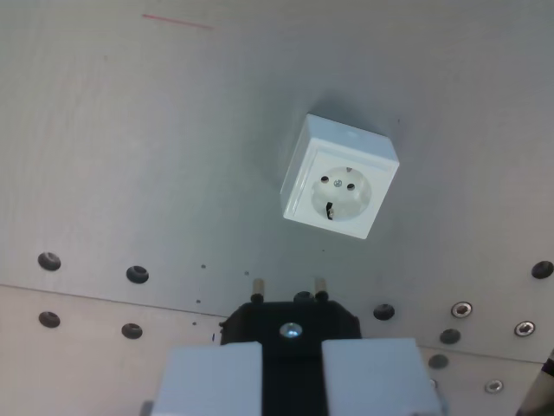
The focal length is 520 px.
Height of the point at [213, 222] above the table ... 0.000 meters
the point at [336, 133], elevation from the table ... 0.027 meters
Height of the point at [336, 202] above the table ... 0.036 meters
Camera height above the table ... 0.360 meters
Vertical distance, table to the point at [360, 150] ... 0.047 meters
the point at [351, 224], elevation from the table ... 0.050 meters
